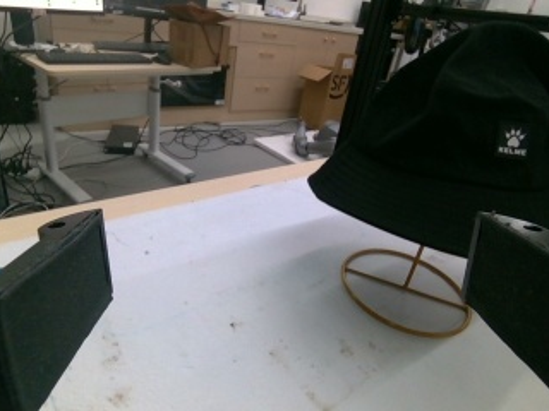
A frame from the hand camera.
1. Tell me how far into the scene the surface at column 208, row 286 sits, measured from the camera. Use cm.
42.9 centimetres
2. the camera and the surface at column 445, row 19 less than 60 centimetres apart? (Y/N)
N
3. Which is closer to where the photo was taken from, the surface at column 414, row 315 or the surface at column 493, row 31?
the surface at column 493, row 31
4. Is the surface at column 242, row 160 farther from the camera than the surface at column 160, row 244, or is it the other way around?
the surface at column 242, row 160
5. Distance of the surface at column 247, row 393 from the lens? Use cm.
32.1 centimetres
